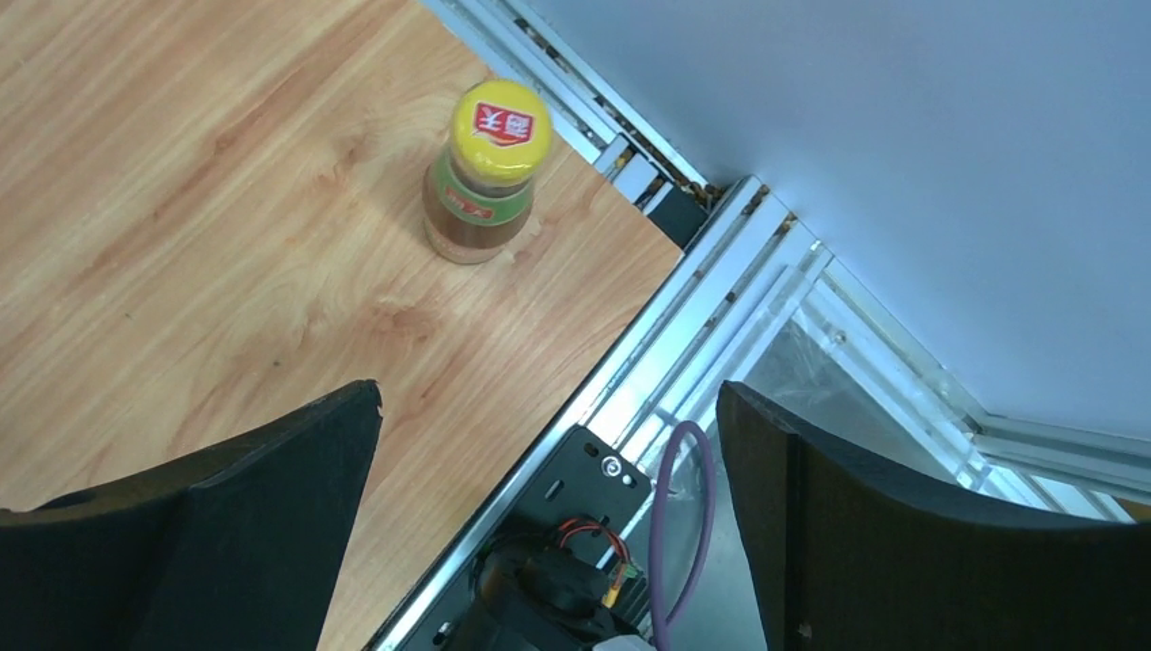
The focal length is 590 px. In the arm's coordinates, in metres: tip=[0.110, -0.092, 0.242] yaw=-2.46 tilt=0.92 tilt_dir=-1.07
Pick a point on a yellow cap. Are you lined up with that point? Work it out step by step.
Yellow cap: pixel (501, 121)
Going straight down, the gripper lands at: (482, 365)
Error right in the picture ≈ -0.008 m (as if seen from straight overhead; perspective puts the point's pixel right of the landing spot)
Error up in the picture ≈ 0.084 m
Picture right, in the arm's axes = (cos(yaw), sin(yaw)) = (cos(-2.46), sin(-2.46)) = (-0.777, -0.630)
Picture up, in the arm's axes = (-sin(yaw), cos(yaw)) = (0.630, -0.777)
Move = error right * picture right + error up * picture up = -0.008 * (-0.777, -0.630) + 0.084 * (0.630, -0.777) = (0.059, -0.060) m
Target = tip + move = (0.110, -0.092) + (0.059, -0.060) = (0.169, -0.152) m
Length of the move = sqrt(0.059^2 + (-0.060)^2) = 0.084 m
Lined up (within 0.02 m)? 0.084 >= 0.02, so no
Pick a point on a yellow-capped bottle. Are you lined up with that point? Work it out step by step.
Yellow-capped bottle: pixel (477, 179)
Going straight down, the gripper lands at: (482, 365)
Error right in the picture ≈ -0.016 m
Error up in the picture ≈ 0.068 m
Picture right, in the arm's axes = (cos(yaw), sin(yaw)) = (cos(-2.46), sin(-2.46)) = (-0.777, -0.630)
Picture up, in the arm's axes = (-sin(yaw), cos(yaw)) = (0.630, -0.777)
Move = error right * picture right + error up * picture up = -0.016 * (-0.777, -0.630) + 0.068 * (0.630, -0.777) = (0.055, -0.043) m
Target = tip + move = (0.110, -0.092) + (0.055, -0.043) = (0.165, -0.135) m
Length of the move = sqrt(0.055^2 + (-0.043)^2) = 0.070 m
Lined up (within 0.02 m)? 0.070 >= 0.02, so no
